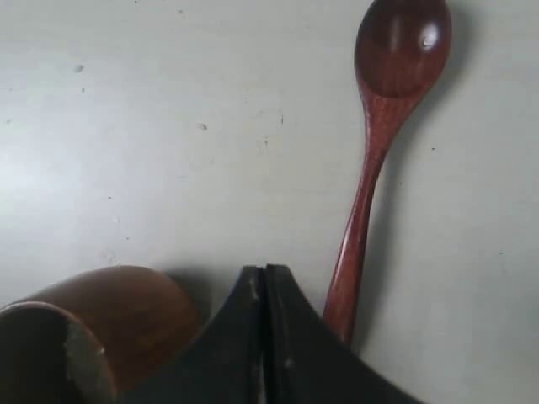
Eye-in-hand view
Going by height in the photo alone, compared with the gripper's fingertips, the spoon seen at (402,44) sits higher.
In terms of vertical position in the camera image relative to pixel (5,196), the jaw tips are further down.
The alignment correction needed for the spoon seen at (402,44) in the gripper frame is 60 mm to the right and 66 mm up.
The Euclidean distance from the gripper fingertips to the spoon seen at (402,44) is 126 mm.
